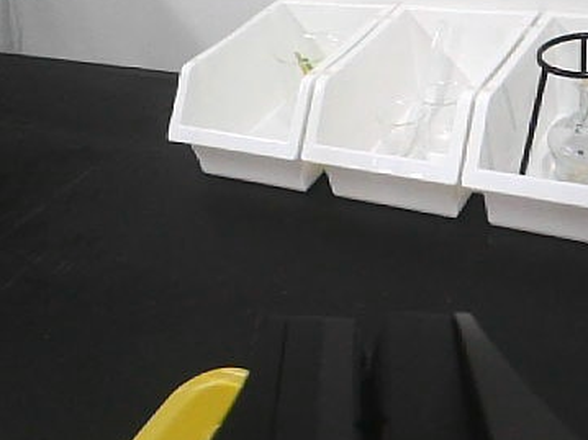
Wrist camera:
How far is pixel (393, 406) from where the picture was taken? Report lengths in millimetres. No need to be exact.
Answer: 94
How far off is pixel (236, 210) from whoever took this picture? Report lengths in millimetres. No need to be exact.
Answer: 792
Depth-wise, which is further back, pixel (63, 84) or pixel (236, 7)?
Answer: pixel (63, 84)
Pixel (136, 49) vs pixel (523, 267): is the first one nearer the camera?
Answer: nope
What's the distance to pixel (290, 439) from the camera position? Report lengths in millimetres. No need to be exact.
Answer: 88
